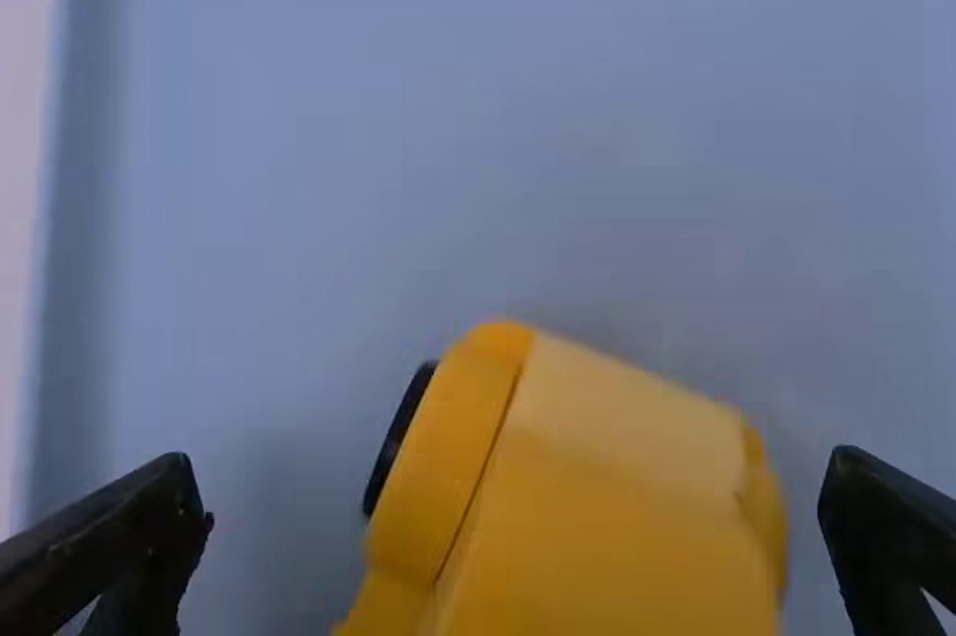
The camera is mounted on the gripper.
Centering the tool tip on the yellow taxi at (606,507) calls for a sideways translation of 1.1 cm to the right.
